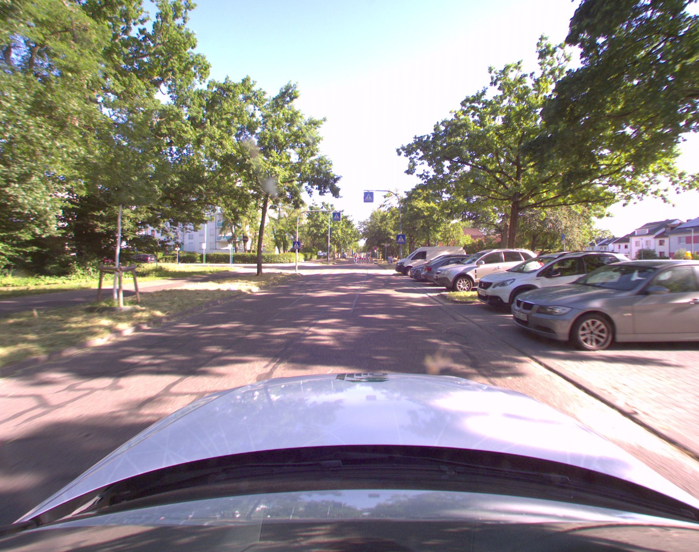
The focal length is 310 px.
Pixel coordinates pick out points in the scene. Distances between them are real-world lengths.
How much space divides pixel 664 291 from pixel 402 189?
31732mm

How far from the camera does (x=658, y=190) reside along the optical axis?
46.3 ft

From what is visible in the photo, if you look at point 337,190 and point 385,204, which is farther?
point 385,204

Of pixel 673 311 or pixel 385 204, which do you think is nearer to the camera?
pixel 673 311

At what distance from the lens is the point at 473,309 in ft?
28.0

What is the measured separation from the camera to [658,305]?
4855mm

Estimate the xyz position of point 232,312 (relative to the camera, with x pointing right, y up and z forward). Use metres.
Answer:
(-3.23, -0.97, 8.86)

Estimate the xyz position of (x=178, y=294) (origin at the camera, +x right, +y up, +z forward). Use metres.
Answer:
(-5.94, -0.61, 11.19)

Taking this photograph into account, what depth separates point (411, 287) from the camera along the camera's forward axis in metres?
14.5

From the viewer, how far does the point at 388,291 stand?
42.0 ft

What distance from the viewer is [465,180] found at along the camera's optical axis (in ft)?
55.8

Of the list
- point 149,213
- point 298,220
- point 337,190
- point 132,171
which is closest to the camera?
point 132,171

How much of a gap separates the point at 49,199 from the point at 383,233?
4934 cm

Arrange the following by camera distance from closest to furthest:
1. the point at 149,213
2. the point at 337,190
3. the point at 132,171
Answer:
the point at 132,171 → the point at 149,213 → the point at 337,190

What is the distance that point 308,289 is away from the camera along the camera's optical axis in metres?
14.2

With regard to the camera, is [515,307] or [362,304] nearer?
[515,307]

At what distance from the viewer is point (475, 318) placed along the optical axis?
738 centimetres

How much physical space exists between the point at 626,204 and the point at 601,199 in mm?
2036

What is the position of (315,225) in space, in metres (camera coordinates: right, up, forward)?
(-6.59, 9.86, 60.87)

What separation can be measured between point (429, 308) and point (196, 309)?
6753mm

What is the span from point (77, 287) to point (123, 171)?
8.38 m

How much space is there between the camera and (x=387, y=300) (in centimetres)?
1021

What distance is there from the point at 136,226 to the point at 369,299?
13.8 m
